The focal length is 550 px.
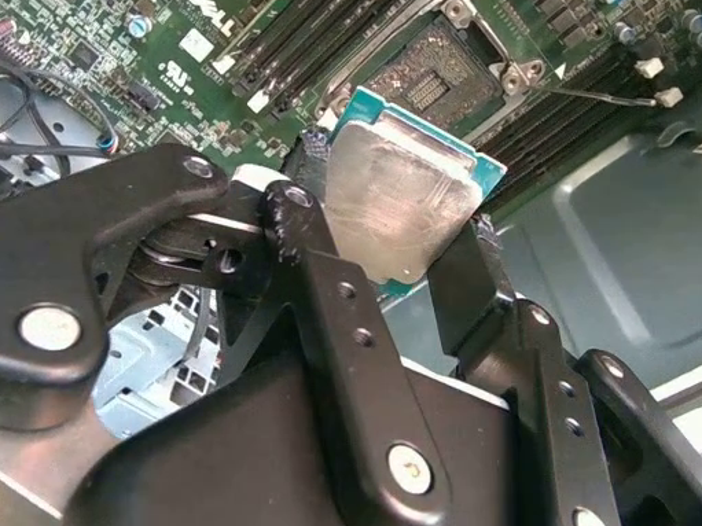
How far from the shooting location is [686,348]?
7.75 inches

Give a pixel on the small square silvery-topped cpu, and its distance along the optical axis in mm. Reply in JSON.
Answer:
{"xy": [399, 192], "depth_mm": 142}

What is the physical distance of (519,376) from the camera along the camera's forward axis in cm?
10.0

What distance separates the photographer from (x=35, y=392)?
2.24 inches

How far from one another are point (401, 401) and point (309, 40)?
0.737 feet

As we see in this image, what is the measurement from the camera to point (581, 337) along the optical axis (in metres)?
0.233

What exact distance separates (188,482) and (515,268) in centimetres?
25.5

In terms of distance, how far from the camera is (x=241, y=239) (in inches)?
4.16

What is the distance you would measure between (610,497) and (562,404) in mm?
17

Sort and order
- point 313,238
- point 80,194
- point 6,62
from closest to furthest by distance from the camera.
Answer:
point 80,194
point 313,238
point 6,62

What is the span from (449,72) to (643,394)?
0.197 metres

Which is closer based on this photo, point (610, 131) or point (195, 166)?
point (195, 166)

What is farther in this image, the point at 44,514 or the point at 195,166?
the point at 195,166

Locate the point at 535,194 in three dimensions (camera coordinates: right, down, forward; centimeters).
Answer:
(10.5, -3.9, 30.9)

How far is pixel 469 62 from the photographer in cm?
26.1

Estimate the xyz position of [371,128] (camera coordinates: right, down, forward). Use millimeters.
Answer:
(5, -33, 133)

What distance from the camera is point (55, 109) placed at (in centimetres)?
29.6

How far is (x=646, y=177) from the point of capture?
265 millimetres
